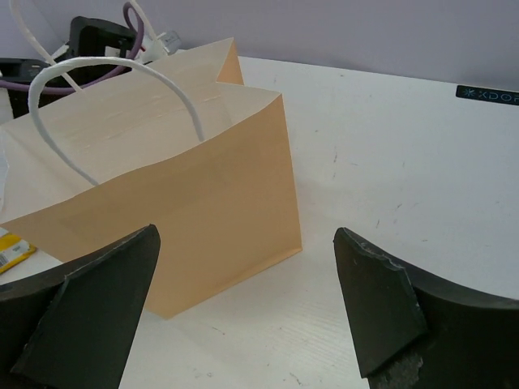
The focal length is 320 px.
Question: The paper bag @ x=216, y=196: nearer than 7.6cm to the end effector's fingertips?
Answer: No

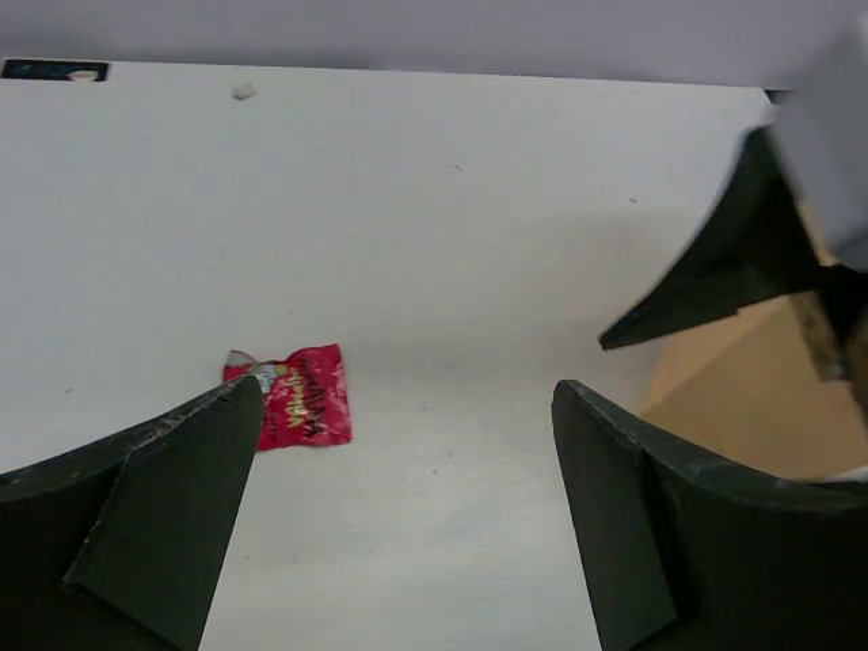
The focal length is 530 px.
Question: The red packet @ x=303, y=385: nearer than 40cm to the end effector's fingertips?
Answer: Yes

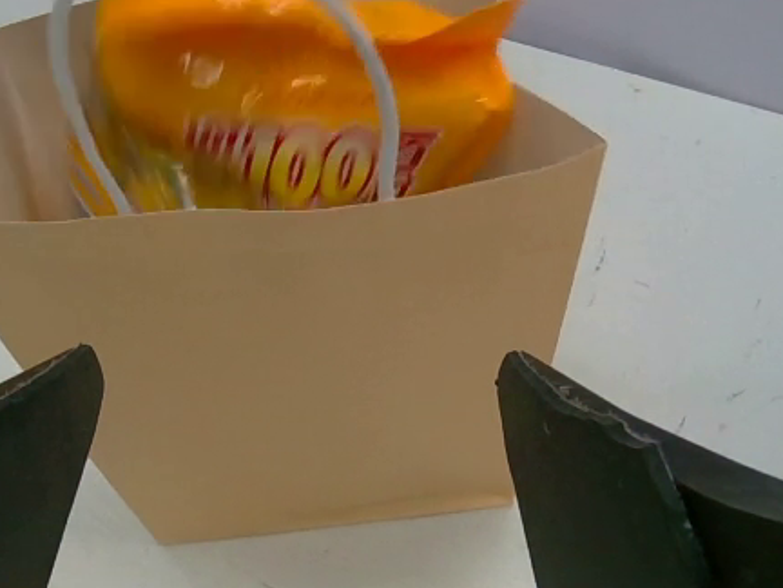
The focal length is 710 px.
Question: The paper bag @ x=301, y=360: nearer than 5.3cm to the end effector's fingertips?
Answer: No

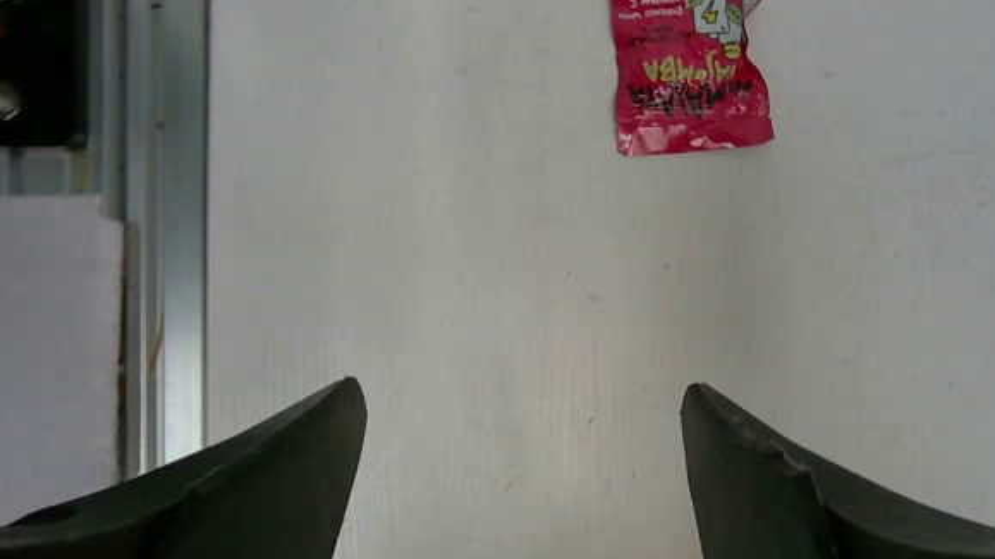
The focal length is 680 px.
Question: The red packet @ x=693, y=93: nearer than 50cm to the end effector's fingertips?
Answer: Yes

